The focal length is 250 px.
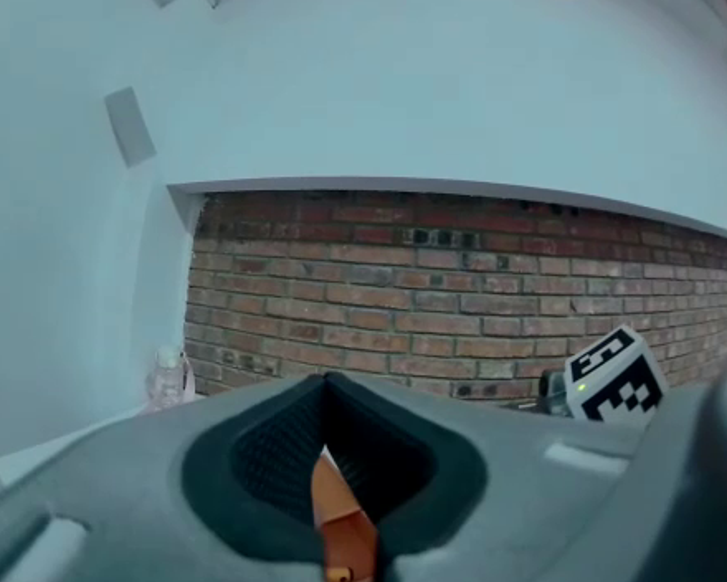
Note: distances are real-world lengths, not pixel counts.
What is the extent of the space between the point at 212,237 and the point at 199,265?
0.10 meters

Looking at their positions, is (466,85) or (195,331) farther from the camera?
(195,331)

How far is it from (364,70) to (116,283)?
3.058ft

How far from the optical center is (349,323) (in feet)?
2.27

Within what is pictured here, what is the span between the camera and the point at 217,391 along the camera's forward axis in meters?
0.71

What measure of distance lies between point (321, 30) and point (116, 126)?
0.71 metres

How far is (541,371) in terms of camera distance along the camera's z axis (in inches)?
26.41

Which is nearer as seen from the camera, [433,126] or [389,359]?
[433,126]

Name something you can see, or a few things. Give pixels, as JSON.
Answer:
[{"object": "container", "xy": [342, 539]}]

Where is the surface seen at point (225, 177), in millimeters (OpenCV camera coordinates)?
(-362, -297, 553)

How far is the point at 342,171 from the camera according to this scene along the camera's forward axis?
0.54 metres

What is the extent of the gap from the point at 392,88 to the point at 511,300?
66.1 centimetres

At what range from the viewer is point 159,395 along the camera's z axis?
55.2 centimetres

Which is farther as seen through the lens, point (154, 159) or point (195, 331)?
point (195, 331)

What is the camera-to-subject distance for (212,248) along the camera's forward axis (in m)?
0.71

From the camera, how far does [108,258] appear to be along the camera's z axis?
498 mm

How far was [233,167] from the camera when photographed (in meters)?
0.55

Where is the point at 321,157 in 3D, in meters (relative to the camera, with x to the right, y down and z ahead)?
(-0.096, -0.321, 0.542)
